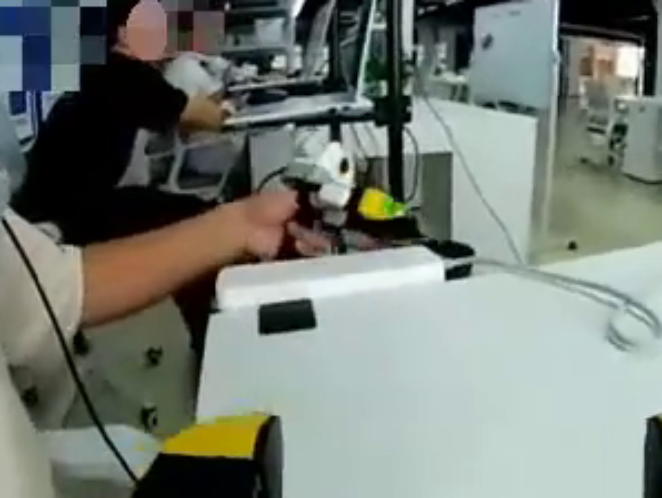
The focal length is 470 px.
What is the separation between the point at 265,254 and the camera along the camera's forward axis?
0.519 metres

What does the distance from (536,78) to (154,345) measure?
2.174 metres

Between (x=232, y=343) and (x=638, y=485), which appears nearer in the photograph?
(x=638, y=485)

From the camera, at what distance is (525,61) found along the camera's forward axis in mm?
2177

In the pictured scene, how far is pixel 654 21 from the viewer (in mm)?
4332

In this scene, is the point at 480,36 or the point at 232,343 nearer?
the point at 232,343

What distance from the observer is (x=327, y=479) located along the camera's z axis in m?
0.239

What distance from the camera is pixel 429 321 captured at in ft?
1.270

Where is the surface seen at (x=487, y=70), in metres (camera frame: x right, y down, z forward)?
(0.922, -1.099, 2.594)

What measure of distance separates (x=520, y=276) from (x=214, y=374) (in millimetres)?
308

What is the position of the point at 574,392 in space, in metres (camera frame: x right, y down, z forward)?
(0.158, 0.101, 0.275)

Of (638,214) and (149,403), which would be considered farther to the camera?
(638,214)

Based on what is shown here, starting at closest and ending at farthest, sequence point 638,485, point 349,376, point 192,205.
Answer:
point 638,485 < point 349,376 < point 192,205

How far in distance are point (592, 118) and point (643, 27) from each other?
1689 mm

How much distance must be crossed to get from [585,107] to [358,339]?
16.738ft

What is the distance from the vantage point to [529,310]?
0.385 meters

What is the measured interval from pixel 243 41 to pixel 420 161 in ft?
10.783

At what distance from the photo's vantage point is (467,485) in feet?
0.726

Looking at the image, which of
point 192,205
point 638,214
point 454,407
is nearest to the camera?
point 454,407

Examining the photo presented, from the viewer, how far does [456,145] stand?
1.867 metres

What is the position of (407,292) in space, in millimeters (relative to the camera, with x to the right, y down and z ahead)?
(72, 41, 440)

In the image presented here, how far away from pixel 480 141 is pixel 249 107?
1.183 metres

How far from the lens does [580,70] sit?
4.373 meters
